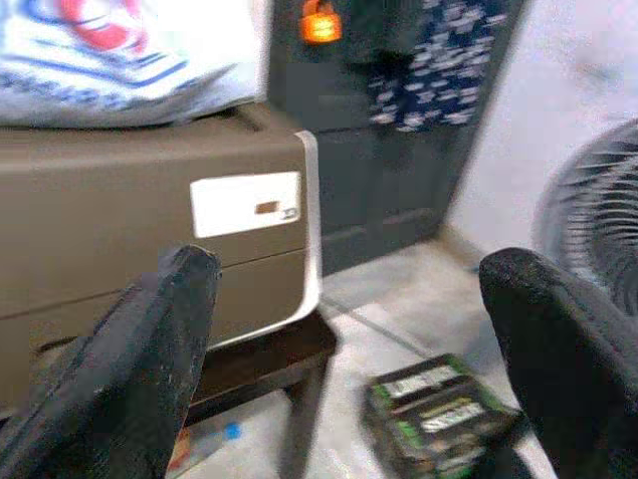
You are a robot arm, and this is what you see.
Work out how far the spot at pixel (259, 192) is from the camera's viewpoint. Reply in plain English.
About 14.1 inches from the camera.
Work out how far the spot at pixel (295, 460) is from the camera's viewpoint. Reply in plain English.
The depth is 28.6 inches.
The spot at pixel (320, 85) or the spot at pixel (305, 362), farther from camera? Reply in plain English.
That's the spot at pixel (320, 85).
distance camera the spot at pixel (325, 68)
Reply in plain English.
About 34.8 inches from the camera.
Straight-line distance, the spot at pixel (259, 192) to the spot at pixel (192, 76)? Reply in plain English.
I get 5.1 inches.
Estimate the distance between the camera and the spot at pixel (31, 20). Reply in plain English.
The spot at pixel (31, 20) sits about 12.3 inches away.
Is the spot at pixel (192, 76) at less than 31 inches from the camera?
Yes
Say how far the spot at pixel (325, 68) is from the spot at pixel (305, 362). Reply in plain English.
That's roughly 25.3 inches.
